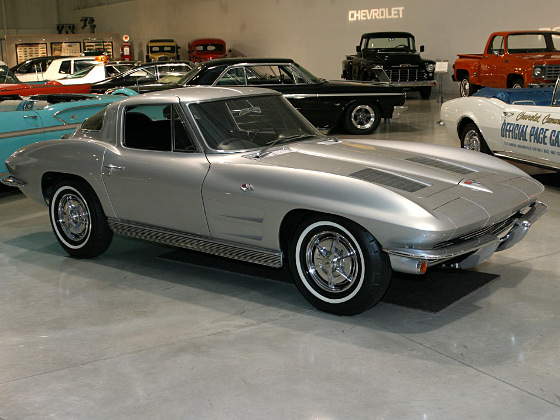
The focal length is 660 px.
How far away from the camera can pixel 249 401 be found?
3.01 meters

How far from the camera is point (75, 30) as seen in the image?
1473 inches

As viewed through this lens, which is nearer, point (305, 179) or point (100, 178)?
point (305, 179)

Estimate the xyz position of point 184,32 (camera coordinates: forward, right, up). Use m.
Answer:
(30.79, -4.50, 8.35)

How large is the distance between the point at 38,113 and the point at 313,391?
6.25 meters

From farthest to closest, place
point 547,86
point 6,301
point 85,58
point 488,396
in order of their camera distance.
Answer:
point 85,58
point 547,86
point 6,301
point 488,396

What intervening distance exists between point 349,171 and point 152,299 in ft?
5.09

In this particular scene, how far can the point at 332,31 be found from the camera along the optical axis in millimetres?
23579

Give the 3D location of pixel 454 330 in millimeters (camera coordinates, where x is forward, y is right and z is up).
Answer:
(3732, 991, -683)

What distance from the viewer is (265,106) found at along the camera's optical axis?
4.97m

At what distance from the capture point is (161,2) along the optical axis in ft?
103

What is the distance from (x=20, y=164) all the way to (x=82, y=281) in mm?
1432

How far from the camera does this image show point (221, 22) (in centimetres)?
2855

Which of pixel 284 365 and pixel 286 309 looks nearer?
pixel 284 365

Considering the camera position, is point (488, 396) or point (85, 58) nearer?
point (488, 396)

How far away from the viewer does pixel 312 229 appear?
3.94m

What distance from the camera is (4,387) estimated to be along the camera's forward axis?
3242mm

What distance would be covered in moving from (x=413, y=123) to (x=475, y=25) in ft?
23.5

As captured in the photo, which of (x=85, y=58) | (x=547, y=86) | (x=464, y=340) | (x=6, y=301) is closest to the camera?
(x=464, y=340)

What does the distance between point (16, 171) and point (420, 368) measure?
3.95 metres

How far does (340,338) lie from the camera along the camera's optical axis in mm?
3659

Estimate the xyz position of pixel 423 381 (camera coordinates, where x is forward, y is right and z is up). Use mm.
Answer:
(3152, 691, -821)

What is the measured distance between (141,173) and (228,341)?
160 cm
